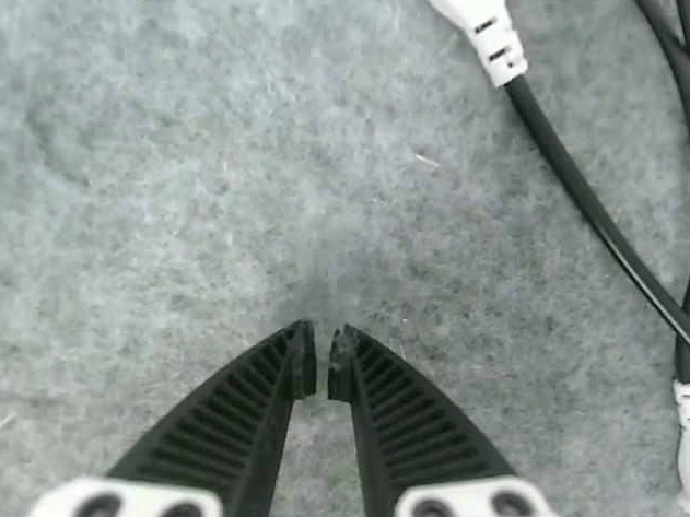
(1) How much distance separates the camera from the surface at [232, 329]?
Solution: Estimated at 13 cm.
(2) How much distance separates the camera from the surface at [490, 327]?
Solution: Estimated at 14 cm.
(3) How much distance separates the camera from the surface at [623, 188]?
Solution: Estimated at 14 cm.
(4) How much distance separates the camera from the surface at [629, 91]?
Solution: Estimated at 13 cm.
